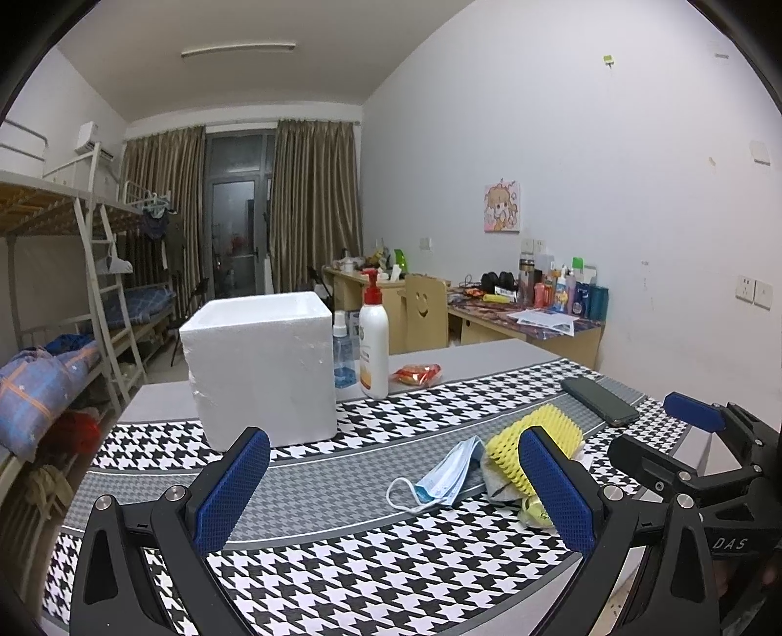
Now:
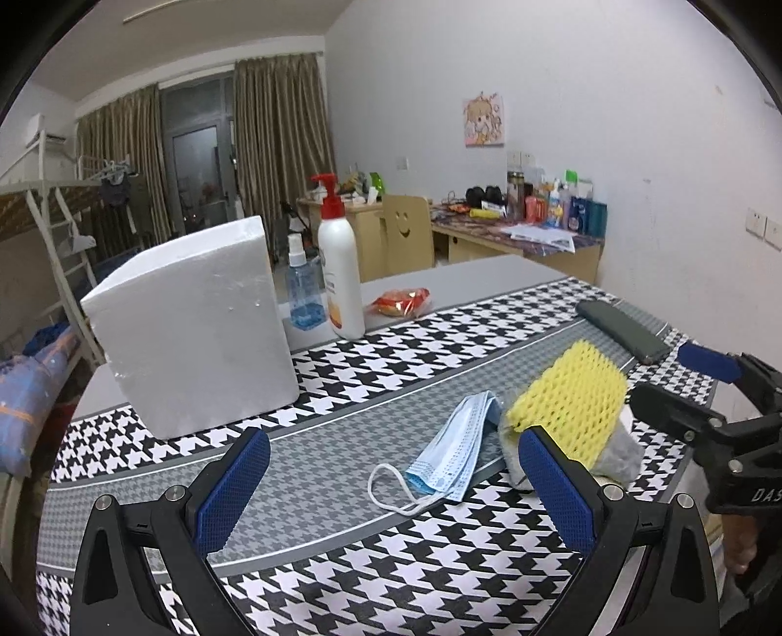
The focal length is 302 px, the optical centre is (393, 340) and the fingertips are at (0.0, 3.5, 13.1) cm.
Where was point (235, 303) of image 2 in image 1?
[305, 359]
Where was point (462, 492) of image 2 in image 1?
[452, 501]
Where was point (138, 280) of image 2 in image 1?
[235, 327]
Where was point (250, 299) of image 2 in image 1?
[316, 358]
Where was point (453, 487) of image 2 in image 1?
[446, 496]
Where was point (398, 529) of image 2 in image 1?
[406, 522]
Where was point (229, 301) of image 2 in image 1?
[301, 357]
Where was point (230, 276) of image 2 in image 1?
[306, 339]
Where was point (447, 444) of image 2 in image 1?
[444, 470]
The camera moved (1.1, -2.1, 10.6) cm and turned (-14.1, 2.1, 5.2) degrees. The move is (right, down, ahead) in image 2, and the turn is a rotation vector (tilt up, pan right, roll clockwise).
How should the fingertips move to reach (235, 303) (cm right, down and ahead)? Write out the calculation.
Same point in image 1: (305, 359)
Lens distortion: too large to triangulate
Depth by eye ≈ 20.7 cm
Right of the camera ≈ -12.1 cm
Down from the camera ≈ -2.8 cm
Offset = (right, down, depth) − fingertips = (-12.1, -2.8, 20.7) − (0.0, 3.5, 13.1) = (-12.1, -6.3, 7.6) cm
Between the fingers? no
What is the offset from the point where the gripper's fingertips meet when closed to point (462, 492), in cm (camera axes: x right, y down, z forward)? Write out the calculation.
Same point in image 1: (452, 501)
Lens distortion: large, but it mostly cancels out here
Corrected for the turn = (452, 501) rotated by (14.1, -2.1, -5.2) degrees = (446, 410)
Disparity in y = 410 − 492 = -82 px
Pixels from centre = 410 − 340 = 70 px
Depth = (focal length × move down − pixels from centre × move ahead) / disparity = (302 × (-2.1) − 70 × 10.6) / (-82) = (-634.2 − 742) / (-82) = -1376.2 / (-82) = 16.8 cm
Right of the camera ≈ 4.3 cm
Down from the camera ≈ 9.5 cm
Offset = (right, down, depth) − fingertips = (4.3, 9.5, 16.8) − (0.0, 3.5, 13.1) = (4.3, 6.0, 3.7) cm
Between the fingers? no
